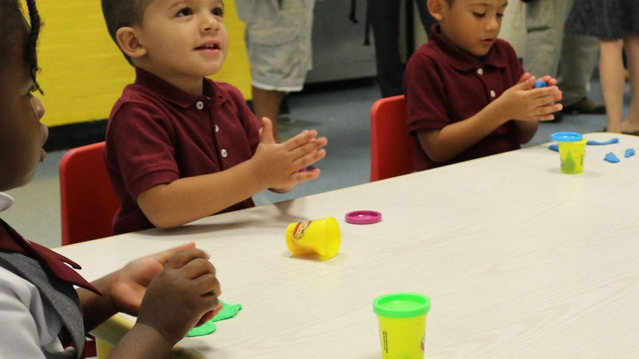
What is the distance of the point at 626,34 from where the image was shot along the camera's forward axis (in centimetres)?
438

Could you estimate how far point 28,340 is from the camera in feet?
2.81

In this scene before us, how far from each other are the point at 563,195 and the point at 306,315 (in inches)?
29.1

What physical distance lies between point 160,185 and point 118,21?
1.48ft

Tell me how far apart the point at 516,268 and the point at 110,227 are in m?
0.92

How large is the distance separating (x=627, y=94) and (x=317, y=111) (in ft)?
7.37

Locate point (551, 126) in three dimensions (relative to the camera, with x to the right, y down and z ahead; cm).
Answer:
(135, -31, 536)

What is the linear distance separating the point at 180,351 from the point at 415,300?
266 millimetres

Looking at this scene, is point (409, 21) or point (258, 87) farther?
point (409, 21)

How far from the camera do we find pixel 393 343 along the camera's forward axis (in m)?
0.93

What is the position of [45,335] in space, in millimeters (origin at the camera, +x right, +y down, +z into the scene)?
(-286, 162, 947)

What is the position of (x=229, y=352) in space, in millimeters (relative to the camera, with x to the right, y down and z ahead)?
(-99, 190, 998)

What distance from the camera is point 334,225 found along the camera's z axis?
132 cm

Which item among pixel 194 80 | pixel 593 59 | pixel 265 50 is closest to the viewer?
pixel 194 80

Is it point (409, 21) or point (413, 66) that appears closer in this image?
point (413, 66)

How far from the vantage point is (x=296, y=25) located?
14.4ft

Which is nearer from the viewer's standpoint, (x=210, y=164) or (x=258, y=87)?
(x=210, y=164)

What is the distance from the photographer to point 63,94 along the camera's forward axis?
4937 millimetres

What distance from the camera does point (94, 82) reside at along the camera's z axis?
5049 millimetres

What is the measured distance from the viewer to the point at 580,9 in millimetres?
4427

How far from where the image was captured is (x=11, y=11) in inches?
38.4

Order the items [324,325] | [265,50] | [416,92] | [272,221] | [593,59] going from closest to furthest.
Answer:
1. [324,325]
2. [272,221]
3. [416,92]
4. [265,50]
5. [593,59]

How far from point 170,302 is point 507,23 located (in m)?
6.67
